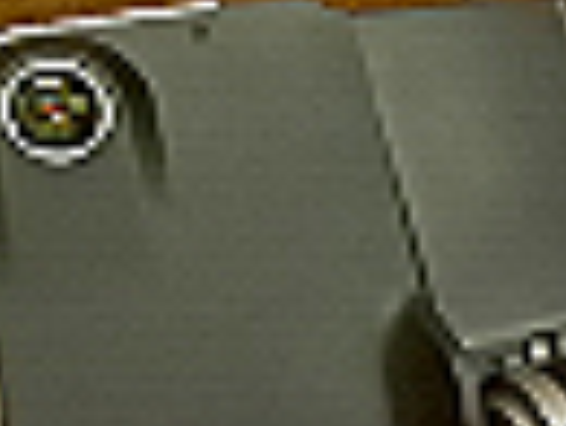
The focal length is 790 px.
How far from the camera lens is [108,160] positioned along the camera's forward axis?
0.44m

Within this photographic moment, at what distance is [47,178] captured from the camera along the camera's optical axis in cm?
43.4

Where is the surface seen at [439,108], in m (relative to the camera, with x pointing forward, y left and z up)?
(0.512, -0.103, 0.069)

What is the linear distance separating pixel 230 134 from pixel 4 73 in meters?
0.12

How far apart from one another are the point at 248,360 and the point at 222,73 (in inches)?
6.36

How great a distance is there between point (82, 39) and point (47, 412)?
0.20 meters

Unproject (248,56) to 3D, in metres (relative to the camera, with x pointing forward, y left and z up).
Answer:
(0.464, 0.018, 0.089)

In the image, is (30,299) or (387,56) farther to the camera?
(387,56)

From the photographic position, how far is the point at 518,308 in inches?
18.19

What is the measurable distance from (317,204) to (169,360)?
11.5cm

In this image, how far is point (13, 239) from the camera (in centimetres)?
42.5

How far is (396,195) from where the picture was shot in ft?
1.48

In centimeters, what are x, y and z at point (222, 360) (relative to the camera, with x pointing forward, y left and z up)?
(41.7, 3.0, -7.7)

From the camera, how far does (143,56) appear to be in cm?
45.5

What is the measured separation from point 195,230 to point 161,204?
0.90 inches

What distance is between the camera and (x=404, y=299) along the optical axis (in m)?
0.43

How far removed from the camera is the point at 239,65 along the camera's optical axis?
46.2cm

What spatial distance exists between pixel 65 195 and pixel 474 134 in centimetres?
25.0

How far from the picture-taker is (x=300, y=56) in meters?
0.47
